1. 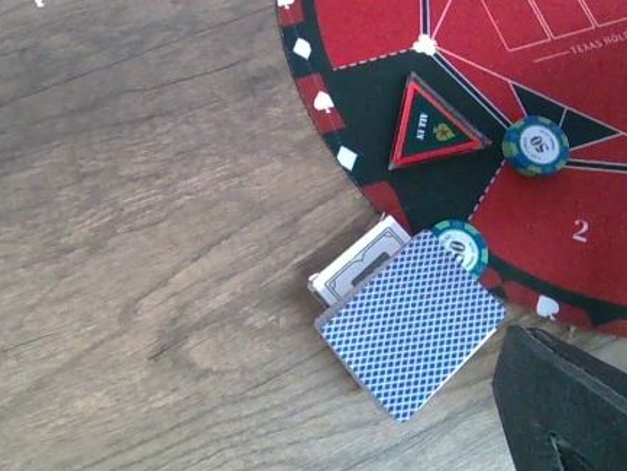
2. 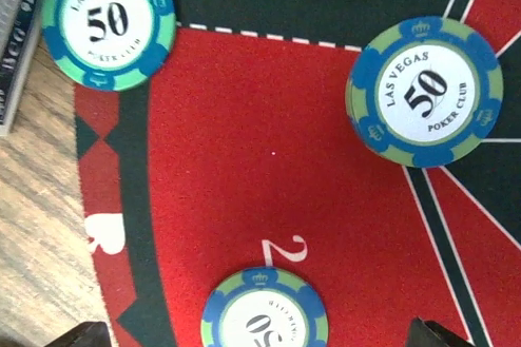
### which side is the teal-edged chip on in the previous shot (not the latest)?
Right.

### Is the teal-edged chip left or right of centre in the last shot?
Left.

